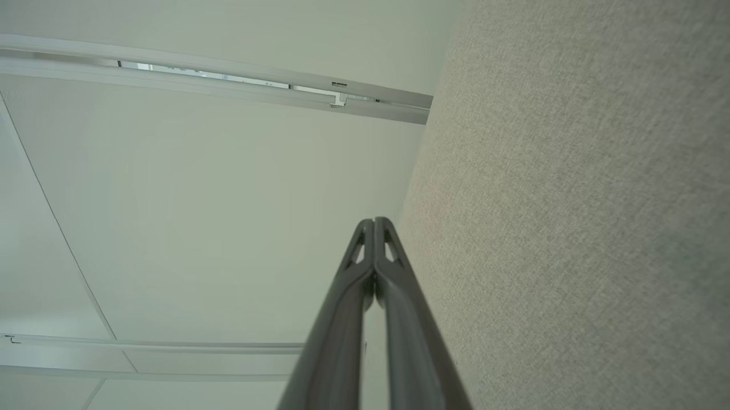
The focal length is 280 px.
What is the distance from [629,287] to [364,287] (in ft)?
0.414

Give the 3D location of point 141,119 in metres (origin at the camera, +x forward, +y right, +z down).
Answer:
(0.651, -0.525, -0.200)

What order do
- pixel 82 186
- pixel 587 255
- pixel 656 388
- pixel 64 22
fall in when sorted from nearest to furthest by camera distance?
1. pixel 656 388
2. pixel 587 255
3. pixel 64 22
4. pixel 82 186

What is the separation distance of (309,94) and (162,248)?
0.657 metres

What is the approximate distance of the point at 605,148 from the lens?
13.5cm

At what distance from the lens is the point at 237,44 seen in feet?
1.982

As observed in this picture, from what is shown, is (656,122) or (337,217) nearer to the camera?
(656,122)

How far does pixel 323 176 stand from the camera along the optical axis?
78.1 cm

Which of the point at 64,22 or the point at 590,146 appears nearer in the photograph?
the point at 590,146

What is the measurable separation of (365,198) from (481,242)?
609 millimetres

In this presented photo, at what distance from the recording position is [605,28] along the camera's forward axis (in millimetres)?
138

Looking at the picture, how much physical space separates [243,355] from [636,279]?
1.349 meters

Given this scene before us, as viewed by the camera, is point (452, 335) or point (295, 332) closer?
point (452, 335)

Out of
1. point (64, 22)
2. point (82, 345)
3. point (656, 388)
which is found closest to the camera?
point (656, 388)

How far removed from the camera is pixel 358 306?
0.237ft

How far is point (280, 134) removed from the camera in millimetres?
709

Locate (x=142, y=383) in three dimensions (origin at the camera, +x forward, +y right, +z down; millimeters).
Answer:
(1182, -961, 788)

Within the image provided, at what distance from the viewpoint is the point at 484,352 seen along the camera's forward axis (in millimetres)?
210

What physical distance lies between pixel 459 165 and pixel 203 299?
1.032m

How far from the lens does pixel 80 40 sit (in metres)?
0.560

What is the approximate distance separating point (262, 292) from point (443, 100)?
0.906 metres

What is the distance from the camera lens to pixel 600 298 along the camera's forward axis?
132 mm

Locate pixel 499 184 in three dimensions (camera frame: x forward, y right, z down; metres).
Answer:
(0.210, 0.103, -0.014)
